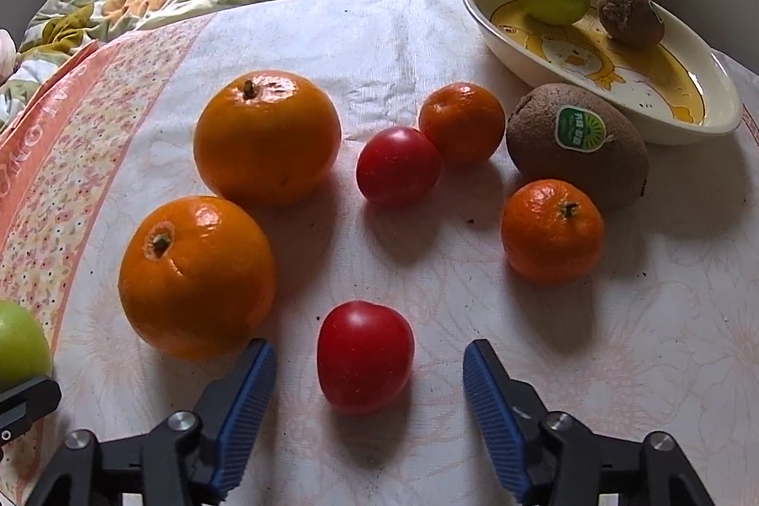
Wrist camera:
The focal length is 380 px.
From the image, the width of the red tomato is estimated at twenty-nine millimetres.
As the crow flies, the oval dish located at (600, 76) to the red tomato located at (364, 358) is two hundred twelve millimetres.
